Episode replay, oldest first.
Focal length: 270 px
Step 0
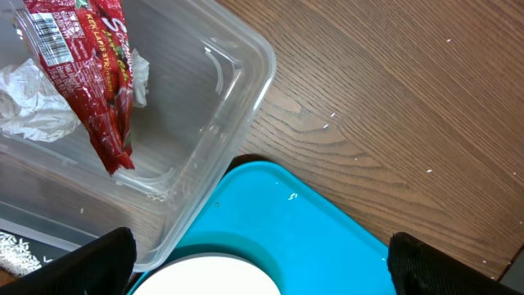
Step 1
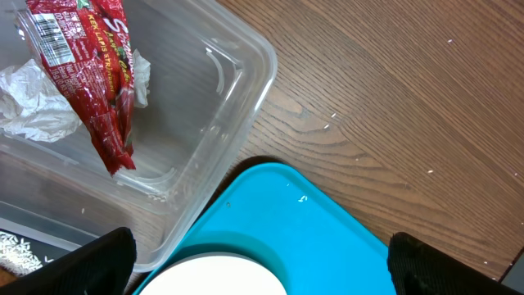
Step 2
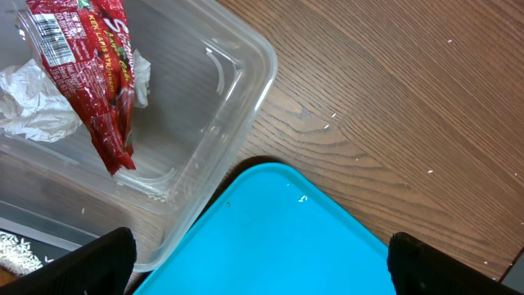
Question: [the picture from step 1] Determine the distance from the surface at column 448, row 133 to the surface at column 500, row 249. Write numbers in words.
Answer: Nine inches.

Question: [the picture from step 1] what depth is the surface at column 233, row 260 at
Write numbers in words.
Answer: Twelve inches.

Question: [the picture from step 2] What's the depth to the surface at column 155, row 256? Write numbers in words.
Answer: Twelve inches.

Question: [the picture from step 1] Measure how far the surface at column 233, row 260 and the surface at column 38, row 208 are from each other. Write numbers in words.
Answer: Eight inches.

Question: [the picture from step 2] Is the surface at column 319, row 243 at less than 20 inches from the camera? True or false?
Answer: True.

